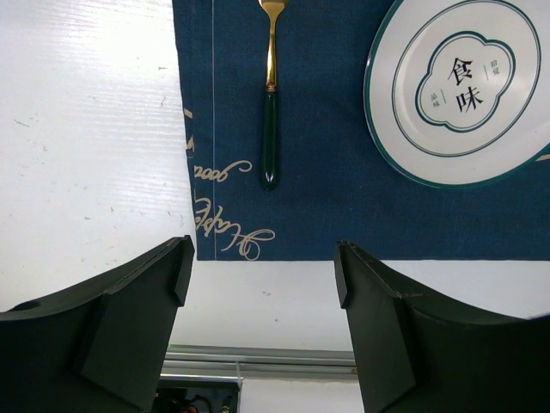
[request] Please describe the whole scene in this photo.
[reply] Two dark gripper jaws reach in from the bottom of the view over a white surface. Beyond them is a dark blue cloth with pale script lettering, holding a utensil with a gold neck and a dark green handle. A white plate with green trim and Chinese characters sits on the cloth at the upper right.
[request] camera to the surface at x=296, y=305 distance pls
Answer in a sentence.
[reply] Judging by eye, the surface at x=296, y=305 is 36.7 centimetres from the camera.
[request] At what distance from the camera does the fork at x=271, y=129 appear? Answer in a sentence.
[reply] In this image, the depth of the fork at x=271, y=129 is roughly 27.2 centimetres.
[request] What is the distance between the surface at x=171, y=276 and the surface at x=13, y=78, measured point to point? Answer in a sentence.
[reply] In the real scene, the surface at x=171, y=276 and the surface at x=13, y=78 are separated by 23.6 centimetres, point to point.
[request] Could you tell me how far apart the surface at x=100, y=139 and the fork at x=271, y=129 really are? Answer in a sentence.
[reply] The distance from the surface at x=100, y=139 to the fork at x=271, y=129 is 14.2 centimetres.
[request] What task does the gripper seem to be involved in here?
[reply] It seems to be setting or clearing a place at a table.
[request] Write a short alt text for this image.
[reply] Overhead view from a gripper of a white plate and a green-handled utensil on a dark blue cloth.
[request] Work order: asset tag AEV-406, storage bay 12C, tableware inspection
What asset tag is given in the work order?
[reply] AEV-406
